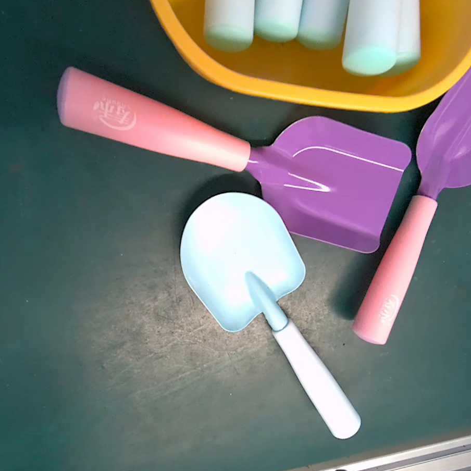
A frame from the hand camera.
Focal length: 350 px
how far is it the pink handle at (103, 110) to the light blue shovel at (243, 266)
12.1 centimetres.
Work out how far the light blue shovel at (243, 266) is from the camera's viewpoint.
24.0 centimetres.
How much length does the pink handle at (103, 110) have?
10.4 centimetres.
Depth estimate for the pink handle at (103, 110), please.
17.3 centimetres.
